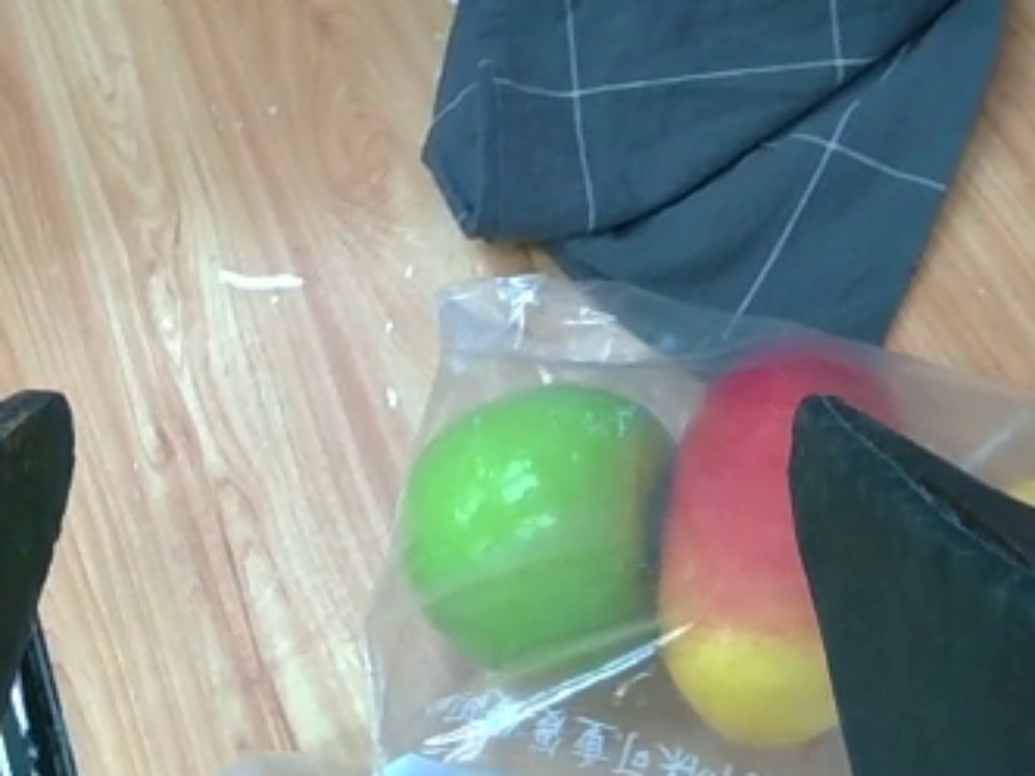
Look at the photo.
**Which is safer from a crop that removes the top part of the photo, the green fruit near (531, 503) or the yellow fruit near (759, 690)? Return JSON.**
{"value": "the yellow fruit"}

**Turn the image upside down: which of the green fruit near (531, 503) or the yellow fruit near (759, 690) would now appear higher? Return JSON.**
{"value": "the yellow fruit"}

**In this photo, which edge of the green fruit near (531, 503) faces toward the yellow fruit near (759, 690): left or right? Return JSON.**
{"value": "right"}

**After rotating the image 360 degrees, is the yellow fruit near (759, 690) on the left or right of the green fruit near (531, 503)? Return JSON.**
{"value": "right"}

